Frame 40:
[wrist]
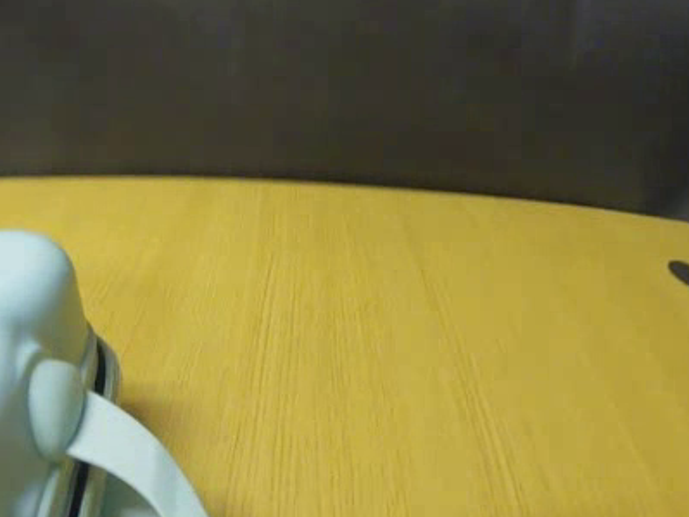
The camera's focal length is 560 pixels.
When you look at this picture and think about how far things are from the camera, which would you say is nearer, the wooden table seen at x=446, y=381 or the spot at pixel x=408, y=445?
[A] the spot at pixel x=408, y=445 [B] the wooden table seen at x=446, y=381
[A]
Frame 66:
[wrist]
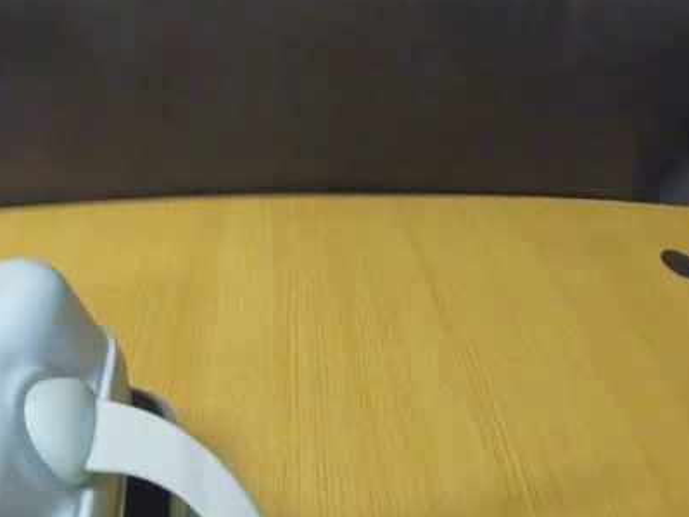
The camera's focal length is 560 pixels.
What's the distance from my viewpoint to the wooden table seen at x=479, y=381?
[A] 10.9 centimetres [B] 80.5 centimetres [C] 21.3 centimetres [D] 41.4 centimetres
[D]
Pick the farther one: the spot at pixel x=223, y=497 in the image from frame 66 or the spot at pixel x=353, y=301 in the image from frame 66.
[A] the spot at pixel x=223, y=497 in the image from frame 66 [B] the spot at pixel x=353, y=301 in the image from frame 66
[B]
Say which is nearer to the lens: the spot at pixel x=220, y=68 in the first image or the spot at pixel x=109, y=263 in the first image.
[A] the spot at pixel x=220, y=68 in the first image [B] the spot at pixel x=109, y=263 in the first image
[B]
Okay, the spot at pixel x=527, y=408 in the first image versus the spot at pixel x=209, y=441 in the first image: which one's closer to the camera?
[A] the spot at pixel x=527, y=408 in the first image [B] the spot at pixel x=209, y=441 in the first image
[B]
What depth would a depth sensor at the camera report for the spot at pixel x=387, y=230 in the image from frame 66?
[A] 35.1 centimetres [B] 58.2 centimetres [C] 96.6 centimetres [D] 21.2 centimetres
[B]
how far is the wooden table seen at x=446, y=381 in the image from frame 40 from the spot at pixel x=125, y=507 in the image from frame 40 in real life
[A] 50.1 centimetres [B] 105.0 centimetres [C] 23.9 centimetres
[C]
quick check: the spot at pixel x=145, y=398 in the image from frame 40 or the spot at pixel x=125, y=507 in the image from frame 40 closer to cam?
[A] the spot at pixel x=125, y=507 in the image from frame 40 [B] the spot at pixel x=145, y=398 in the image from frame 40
[A]
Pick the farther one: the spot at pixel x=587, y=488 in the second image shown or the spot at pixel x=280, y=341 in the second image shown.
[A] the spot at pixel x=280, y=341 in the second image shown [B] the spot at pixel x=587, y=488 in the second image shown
[A]
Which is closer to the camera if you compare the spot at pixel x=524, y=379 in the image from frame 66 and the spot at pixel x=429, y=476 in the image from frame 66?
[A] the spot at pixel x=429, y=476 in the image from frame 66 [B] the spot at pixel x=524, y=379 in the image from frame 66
[A]
